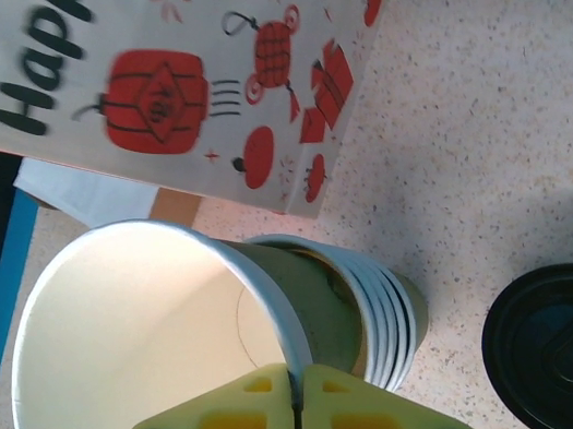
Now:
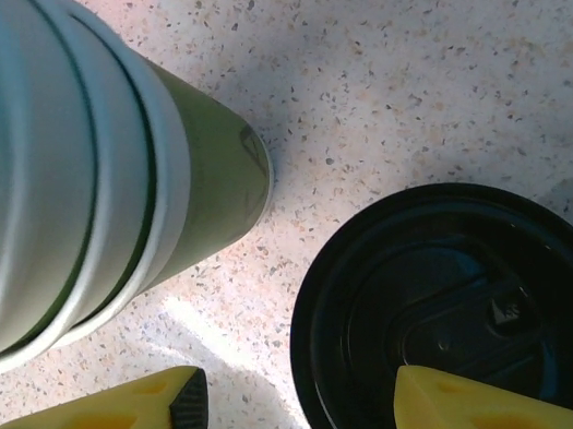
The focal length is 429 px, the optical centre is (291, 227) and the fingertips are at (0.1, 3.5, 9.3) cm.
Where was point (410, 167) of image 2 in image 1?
[509, 267]
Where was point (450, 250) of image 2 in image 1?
[556, 305]
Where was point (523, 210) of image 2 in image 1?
out of view
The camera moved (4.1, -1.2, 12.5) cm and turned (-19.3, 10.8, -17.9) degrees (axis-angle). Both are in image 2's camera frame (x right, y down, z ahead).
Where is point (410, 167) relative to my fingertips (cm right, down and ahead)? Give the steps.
Match in image 1: (509, 267)
Lens distortion: small
Corrected for the turn = (509, 267) rotated by (19.3, -10.8, 17.9) degrees = (417, 174)
Disparity in x = 417 - 410 = 7 px, too small to triangulate
Depth by eye ~ 17.9 cm
Right of the camera = (x - centre x) * depth / focal length = (410 - 291) * 17.9 / 429 = 5.0 cm
Down from the camera = (y - centre y) * depth / focal length = (167 - 227) * 17.9 / 429 = -2.5 cm
From the fingertips = (right, down, depth) - fingertips = (5.0, -2.5, 17.9) - (0.1, 3.5, 9.3) = (4.9, -6.0, 8.6) cm
Between the fingers? no
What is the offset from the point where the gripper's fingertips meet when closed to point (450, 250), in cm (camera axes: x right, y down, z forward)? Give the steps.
Match in image 1: (556, 305)
Lens distortion: small
Corrected for the turn = (556, 305) rotated by (19.3, -10.8, 17.9) degrees = (439, 218)
Disparity in y = 218 - 250 = -32 px
Pixels from centre = 218 - 227 = -9 px
Depth = (focal length * move down - pixels from centre * move ahead) / disparity = (429 * (-1.2) - (-9) * 12.5) / (-32) = (-514.8 - (-112.5)) / (-32) = -402.3 / (-32) = 12.6 cm
Right of the camera = (x - centre x) * depth / focal length = (450 - 291) * 12.6 / 429 = 4.7 cm
Down from the camera = (y - centre y) * depth / focal length = (250 - 227) * 12.6 / 429 = 0.7 cm
From the fingertips = (right, down, depth) - fingertips = (4.7, 0.7, 12.6) - (0.1, 3.5, 9.3) = (4.6, -2.8, 3.3) cm
Between the fingers? no
